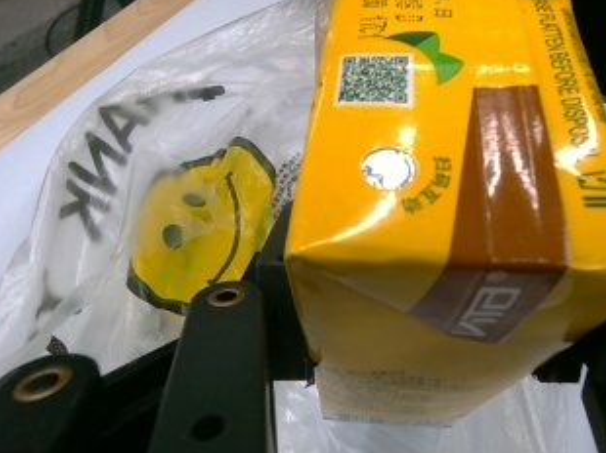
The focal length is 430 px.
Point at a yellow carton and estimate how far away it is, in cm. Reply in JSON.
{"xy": [476, 243], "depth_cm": 5.2}
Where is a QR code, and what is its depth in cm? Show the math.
Position in the image: (376, 75)
Edge pixels: (339, 81), (411, 81)
Span in pixels = 411 - 339 = 72 px
Actual span ≈ 1.1 cm
Depth = focal length · actual span / span in pixels = 430 · 1.1 / 72 = 6.6 cm
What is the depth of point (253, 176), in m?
0.238
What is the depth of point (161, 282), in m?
0.181
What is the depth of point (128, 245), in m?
0.201
